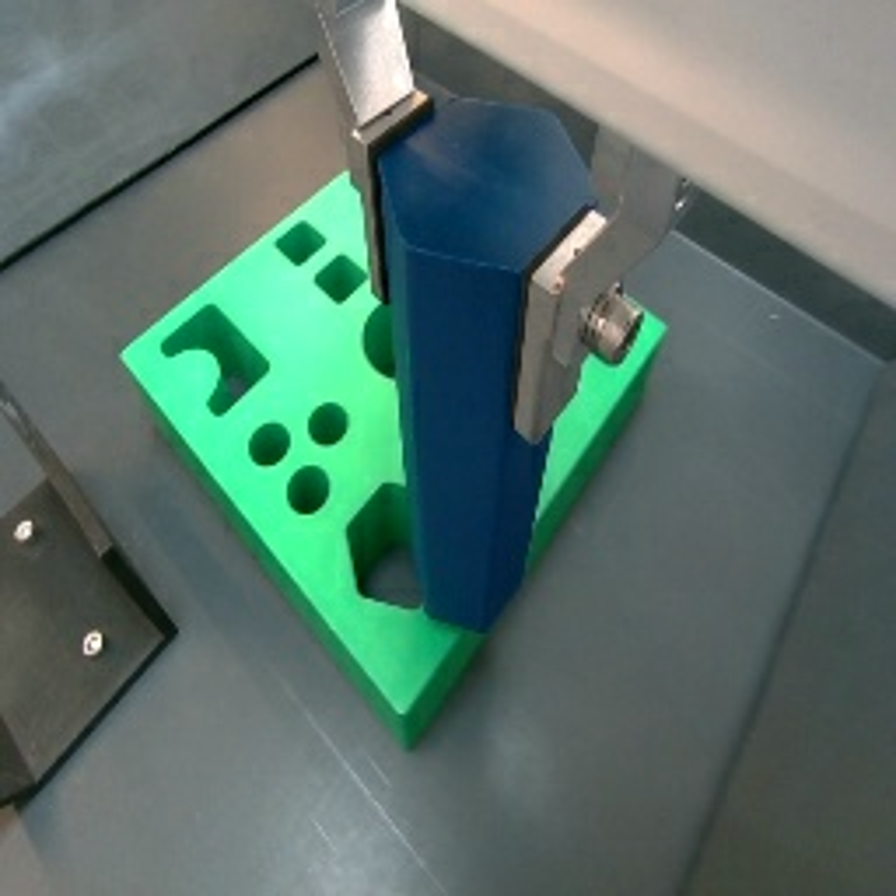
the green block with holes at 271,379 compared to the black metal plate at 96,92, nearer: green block with holes
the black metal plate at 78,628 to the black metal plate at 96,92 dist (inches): 13.8
